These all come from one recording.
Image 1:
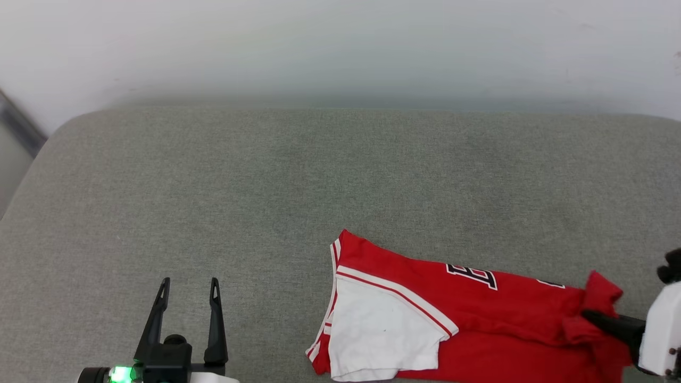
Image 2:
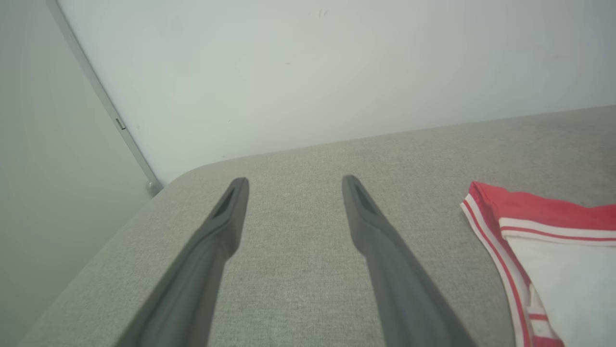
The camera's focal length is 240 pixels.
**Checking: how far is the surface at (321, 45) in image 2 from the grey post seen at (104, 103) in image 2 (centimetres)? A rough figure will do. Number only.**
66

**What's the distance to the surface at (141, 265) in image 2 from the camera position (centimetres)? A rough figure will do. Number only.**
29

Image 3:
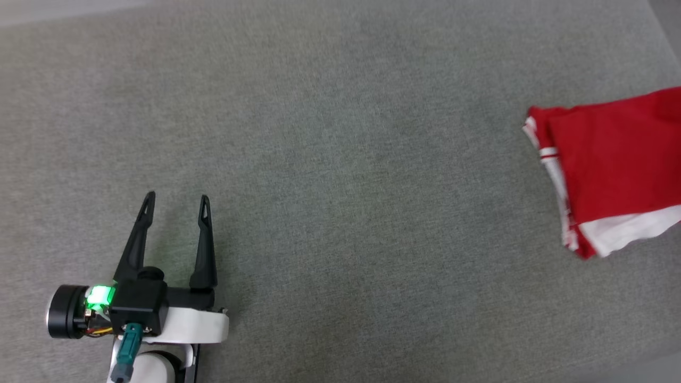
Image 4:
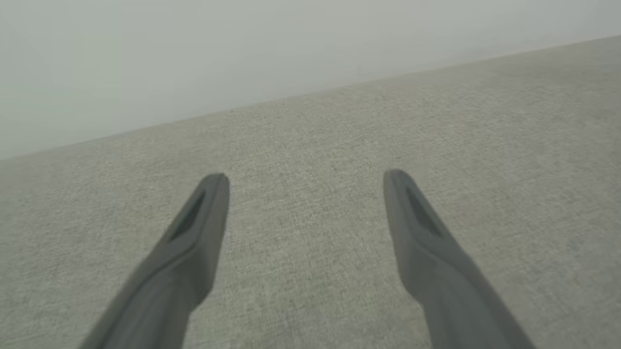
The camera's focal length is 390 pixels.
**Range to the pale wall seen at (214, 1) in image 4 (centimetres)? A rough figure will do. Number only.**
46

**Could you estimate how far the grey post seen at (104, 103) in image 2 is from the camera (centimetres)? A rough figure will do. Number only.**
68

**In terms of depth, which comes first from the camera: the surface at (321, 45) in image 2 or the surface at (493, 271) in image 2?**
surface at (493, 271) in image 2

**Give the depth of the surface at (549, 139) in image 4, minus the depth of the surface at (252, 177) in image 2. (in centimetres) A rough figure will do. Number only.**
-18

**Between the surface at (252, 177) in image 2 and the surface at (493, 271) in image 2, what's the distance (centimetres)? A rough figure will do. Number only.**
36

